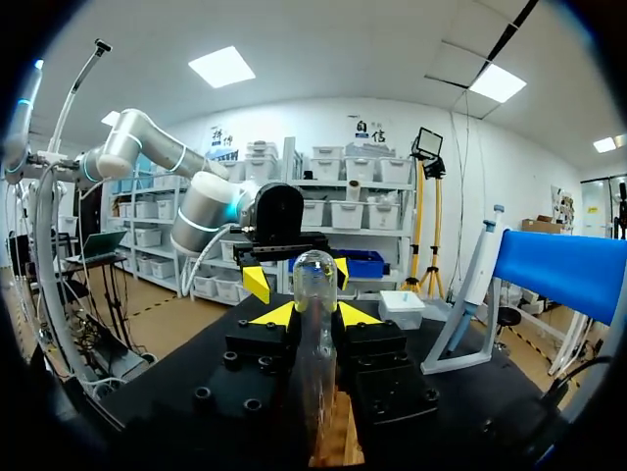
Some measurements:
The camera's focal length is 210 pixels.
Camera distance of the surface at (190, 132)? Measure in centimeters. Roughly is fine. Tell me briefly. The range from the camera to the surface at (190, 132) is 259 centimeters.
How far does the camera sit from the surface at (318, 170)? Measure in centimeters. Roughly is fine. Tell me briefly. From where the picture was taken, the surface at (318, 170) is about 191 centimeters away.
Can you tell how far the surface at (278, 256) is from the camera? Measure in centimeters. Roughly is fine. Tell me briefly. The distance between the lens and the surface at (278, 256) is 29 centimeters.
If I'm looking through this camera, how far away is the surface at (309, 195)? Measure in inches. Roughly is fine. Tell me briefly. In this image, the depth of the surface at (309, 195) is roughly 89 inches.
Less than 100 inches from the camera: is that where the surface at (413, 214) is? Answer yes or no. Yes.
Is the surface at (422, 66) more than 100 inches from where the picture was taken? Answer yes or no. No.
